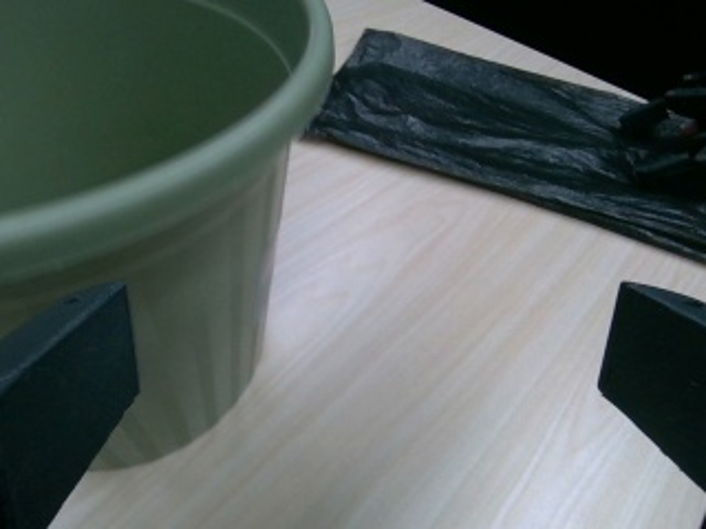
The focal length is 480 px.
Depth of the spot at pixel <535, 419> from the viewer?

29.5 centimeters

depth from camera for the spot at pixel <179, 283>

15.6 centimeters

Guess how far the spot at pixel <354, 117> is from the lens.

46.7 centimeters

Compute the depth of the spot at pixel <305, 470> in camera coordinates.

25.9 centimeters

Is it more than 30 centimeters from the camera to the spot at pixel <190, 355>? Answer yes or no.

No

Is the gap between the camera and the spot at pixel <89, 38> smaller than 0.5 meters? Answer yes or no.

Yes

